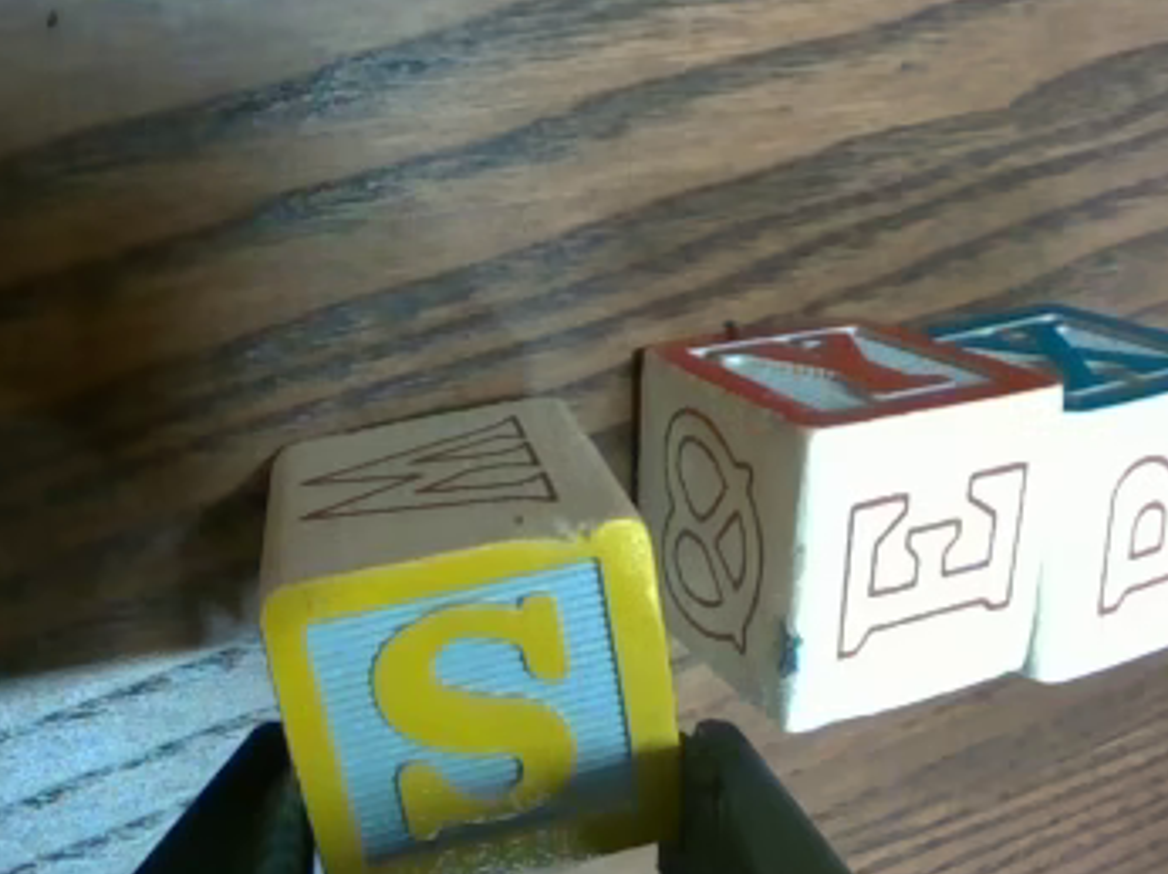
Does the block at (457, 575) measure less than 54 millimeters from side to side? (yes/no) yes
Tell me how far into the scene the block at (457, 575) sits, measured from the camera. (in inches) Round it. 3
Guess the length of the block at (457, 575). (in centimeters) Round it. 4
